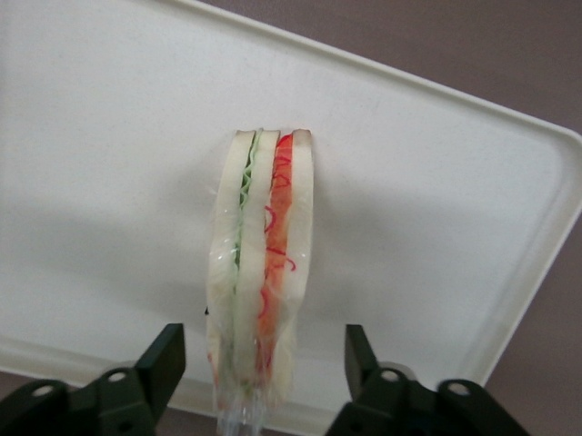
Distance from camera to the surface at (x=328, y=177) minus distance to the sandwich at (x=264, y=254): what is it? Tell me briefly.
Roughly 5.6 cm farther from the camera.
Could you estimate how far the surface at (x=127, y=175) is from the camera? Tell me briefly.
Somewhere near 22.2 cm.
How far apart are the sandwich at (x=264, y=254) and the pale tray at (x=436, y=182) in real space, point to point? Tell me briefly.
approx 12.9 cm
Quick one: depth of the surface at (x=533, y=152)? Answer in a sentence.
It's 22.4 cm away.
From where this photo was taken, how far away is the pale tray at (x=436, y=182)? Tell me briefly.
Estimated at 22.8 cm.
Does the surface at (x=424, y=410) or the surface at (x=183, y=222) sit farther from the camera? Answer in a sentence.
That's the surface at (x=183, y=222).
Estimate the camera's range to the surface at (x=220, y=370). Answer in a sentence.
The depth is 17.0 cm.
